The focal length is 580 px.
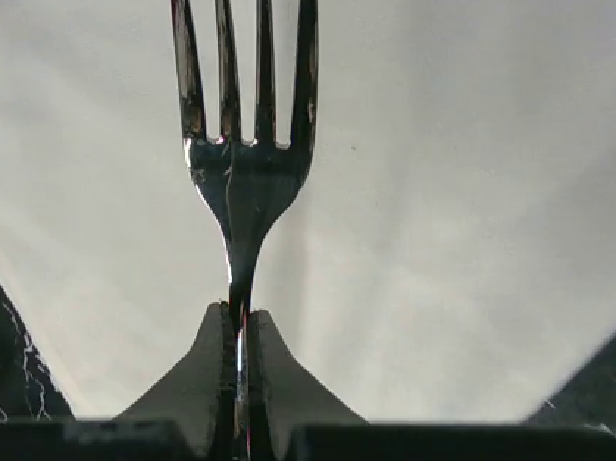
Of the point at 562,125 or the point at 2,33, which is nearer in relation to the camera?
the point at 562,125

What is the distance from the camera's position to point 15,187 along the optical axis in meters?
0.249

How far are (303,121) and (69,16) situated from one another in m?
0.131

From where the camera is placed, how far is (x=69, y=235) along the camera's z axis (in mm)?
252

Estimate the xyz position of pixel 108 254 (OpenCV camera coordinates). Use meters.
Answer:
(-0.089, 0.011, 0.249)

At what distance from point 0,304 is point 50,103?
13.2 centimetres

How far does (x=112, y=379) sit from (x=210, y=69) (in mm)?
175

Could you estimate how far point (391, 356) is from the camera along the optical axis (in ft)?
0.740

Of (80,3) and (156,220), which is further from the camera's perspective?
(156,220)

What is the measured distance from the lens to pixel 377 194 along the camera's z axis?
0.198 meters

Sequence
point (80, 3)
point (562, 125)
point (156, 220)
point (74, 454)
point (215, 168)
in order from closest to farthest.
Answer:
point (74, 454) < point (215, 168) < point (562, 125) < point (80, 3) < point (156, 220)

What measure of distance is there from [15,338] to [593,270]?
280 mm

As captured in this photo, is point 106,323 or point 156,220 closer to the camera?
point 156,220

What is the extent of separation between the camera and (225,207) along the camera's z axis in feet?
0.406

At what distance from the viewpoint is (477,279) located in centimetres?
20.0

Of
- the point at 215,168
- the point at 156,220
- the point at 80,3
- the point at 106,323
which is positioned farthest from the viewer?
the point at 106,323

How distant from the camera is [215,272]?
0.234m

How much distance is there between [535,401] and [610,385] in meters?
0.025

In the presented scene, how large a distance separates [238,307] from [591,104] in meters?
0.114

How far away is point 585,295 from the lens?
19.2 cm

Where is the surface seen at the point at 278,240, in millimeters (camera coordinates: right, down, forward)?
(-11, 4, 218)

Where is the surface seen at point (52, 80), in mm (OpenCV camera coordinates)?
(-100, -59, 218)

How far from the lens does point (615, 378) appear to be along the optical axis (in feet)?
0.665
